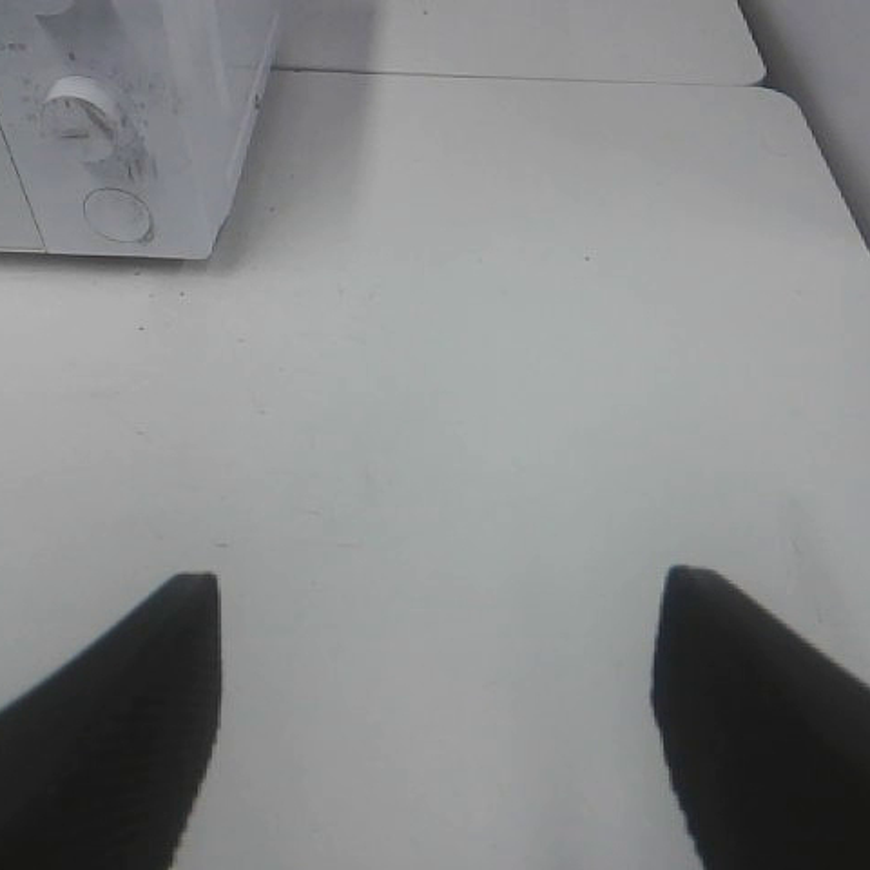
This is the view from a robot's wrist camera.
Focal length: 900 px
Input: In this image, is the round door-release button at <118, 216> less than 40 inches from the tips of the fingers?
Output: yes
